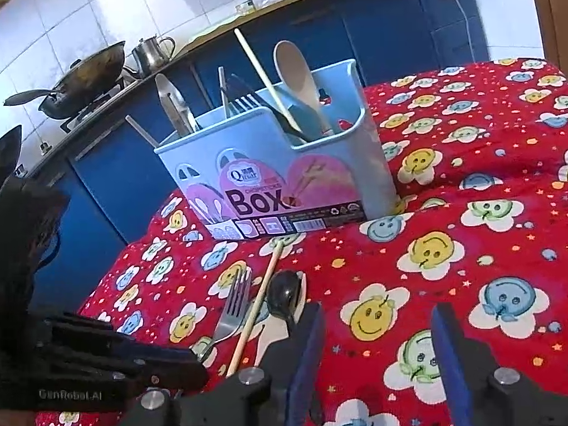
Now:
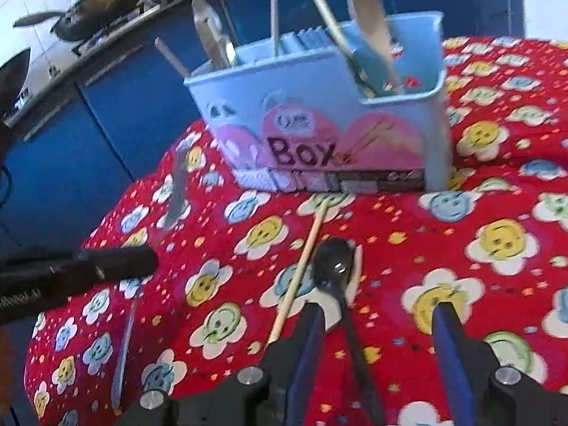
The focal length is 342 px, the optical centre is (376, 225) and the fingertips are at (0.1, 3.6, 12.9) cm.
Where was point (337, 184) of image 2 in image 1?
[291, 225]
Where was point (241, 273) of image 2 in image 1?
[213, 311]
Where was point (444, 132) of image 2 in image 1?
[378, 165]
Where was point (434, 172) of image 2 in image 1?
[371, 202]
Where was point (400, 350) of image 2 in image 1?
[338, 356]
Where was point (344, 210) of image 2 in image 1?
[297, 247]
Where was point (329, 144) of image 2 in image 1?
[276, 190]
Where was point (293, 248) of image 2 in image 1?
[254, 284]
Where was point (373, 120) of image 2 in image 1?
[306, 163]
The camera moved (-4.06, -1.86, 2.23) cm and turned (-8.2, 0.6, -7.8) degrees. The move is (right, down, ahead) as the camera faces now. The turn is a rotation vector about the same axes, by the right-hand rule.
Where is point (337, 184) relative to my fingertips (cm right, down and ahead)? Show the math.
Match in image 1: (291, 225)
Lens distortion: small
Corrected for the turn = (291, 225) rotated by (8.2, -0.6, 7.8) degrees = (290, 164)
Parallax in x = 290 - 337 = -47 px
Pixels from centre = 290 - 376 = -86 px
Depth = (focal length × move right - pixels from centre × move ahead) / parallax = (342 × (-4.06) - (-86) × 2.23) / (-47) = (-1388.52 - (-191.78)) / (-47) = -1196.74 / (-47) = 25.5 cm
Right of the camera = (x - centre x) × depth / focal length = (337 - 376) × 25.5 / 342 = -2.9 cm
Down from the camera = (y - centre y) × depth / focal length = (184 - 225) × 25.5 / 342 = -3.1 cm
From the fingertips = (right, down, depth) - fingertips = (-2.9, -3.1, 25.5) - (0.1, 3.6, 12.9) = (-3.0, -6.7, 12.6) cm
Between the fingers? no
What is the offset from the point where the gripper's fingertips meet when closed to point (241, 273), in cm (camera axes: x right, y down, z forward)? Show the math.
Match in image 1: (213, 311)
Lens distortion: too large to triangulate
Depth ≈ 21.3 cm
Right of the camera ≈ -8.9 cm
Down from the camera ≈ 3.2 cm
From the fingertips = (right, down, depth) - fingertips = (-8.9, 3.2, 21.3) - (0.1, 3.6, 12.9) = (-9.0, -0.4, 8.4) cm
Between the fingers? no
